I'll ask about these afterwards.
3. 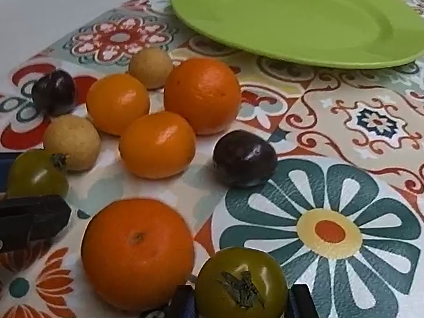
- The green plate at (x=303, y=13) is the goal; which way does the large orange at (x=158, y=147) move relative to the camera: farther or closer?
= farther
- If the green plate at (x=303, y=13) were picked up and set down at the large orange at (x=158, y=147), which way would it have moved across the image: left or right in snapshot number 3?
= left
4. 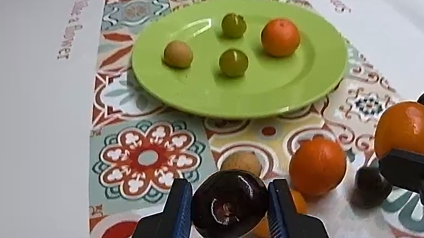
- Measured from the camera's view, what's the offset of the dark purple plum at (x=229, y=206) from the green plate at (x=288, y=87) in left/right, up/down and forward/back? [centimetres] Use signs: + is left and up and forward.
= +5.3, -4.9, -18.5
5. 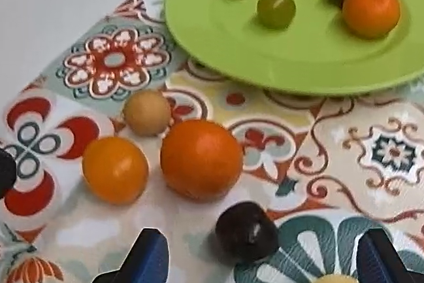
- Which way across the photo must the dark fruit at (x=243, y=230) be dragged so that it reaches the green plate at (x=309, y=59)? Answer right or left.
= right
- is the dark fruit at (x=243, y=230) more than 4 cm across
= nope
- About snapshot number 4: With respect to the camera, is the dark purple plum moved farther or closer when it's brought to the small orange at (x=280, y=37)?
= farther
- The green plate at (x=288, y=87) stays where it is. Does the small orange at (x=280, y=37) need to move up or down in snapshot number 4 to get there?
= down
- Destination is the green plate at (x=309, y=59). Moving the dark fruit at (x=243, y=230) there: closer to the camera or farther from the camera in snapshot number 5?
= farther
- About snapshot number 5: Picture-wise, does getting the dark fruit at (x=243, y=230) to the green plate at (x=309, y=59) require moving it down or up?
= up
